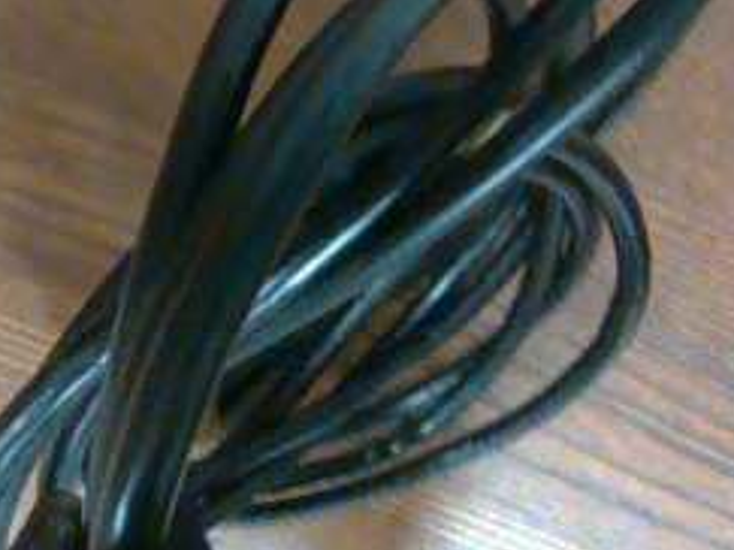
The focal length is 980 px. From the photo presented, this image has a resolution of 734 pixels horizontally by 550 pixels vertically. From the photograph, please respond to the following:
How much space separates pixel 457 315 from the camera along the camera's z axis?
21.6cm

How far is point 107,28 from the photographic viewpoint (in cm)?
20.3

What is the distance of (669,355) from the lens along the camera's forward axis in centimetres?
27.4

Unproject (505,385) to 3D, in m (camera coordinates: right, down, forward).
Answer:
(0.032, 0.027, 0.258)

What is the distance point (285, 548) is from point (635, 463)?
94mm

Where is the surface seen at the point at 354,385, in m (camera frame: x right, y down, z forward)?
(-0.003, 0.023, 0.210)

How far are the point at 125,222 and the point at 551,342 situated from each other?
0.364 ft

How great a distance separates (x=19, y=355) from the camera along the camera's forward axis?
0.212 m

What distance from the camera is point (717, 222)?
0.886 feet

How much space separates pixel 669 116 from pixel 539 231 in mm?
65

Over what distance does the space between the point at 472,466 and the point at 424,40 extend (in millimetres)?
107

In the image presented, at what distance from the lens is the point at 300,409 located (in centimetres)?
20.9

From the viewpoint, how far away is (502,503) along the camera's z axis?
0.267m

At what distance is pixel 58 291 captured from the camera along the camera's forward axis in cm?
21.2

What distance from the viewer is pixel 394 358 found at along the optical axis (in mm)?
214

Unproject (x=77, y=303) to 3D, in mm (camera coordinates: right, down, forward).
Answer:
(-65, 7, 214)
